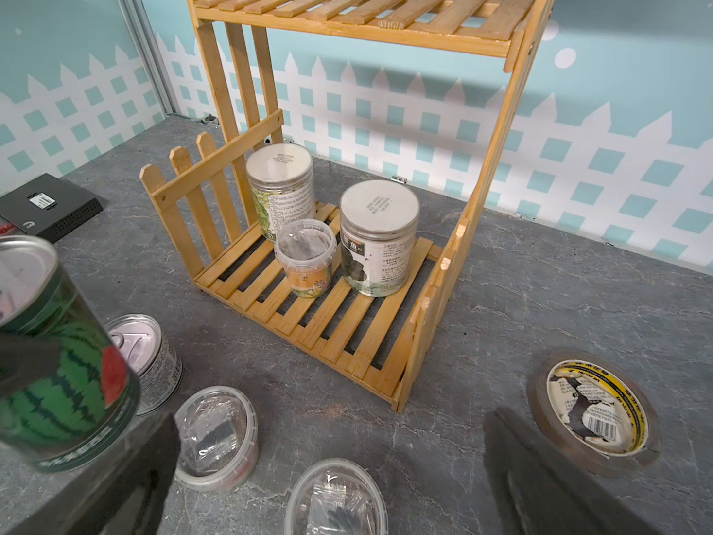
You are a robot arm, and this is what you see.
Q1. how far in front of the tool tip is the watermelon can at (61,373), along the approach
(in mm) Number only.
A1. 67

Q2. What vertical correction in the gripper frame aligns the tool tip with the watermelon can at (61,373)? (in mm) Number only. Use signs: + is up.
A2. -46

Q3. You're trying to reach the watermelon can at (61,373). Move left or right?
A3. left

